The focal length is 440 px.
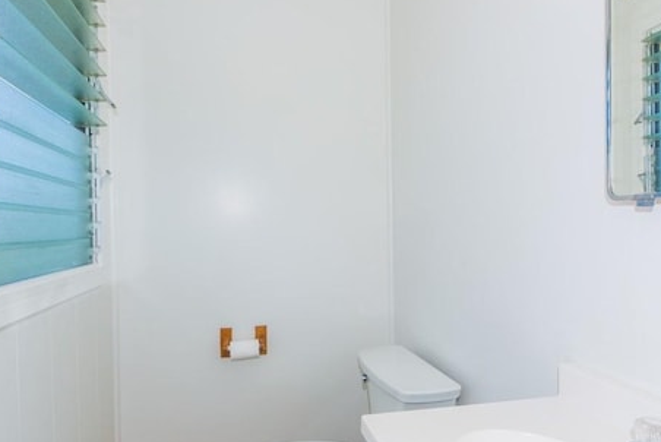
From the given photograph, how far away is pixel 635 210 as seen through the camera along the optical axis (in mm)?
851

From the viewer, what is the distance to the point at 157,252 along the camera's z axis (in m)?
1.78

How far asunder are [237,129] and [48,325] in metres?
1.07

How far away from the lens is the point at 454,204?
1487 millimetres

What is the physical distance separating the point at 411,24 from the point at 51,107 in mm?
1350

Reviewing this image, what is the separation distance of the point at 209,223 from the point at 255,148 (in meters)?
0.37

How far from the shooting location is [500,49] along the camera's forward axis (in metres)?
1.24

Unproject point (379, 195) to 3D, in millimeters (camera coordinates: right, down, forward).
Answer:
(219, -116, 2022)

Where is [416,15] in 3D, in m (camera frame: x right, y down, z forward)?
(0.33, -0.81, 1.77)

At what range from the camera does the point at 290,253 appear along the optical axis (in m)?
1.92

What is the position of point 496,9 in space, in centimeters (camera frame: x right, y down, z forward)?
(46, -59, 126)

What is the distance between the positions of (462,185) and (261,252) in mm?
890

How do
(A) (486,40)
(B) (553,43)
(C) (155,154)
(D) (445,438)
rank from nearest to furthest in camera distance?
1. (D) (445,438)
2. (B) (553,43)
3. (A) (486,40)
4. (C) (155,154)

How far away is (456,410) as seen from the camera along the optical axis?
0.91 m

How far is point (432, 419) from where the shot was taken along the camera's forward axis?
863mm

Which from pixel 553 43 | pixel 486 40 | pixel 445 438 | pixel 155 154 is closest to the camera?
pixel 445 438

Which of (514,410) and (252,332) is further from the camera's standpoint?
(252,332)

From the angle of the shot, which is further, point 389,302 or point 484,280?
point 389,302

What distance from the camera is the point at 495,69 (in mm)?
1263

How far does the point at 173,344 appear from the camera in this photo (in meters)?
1.80

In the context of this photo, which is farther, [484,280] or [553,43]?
[484,280]

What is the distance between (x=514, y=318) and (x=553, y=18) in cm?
74

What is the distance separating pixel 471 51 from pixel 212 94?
3.40ft
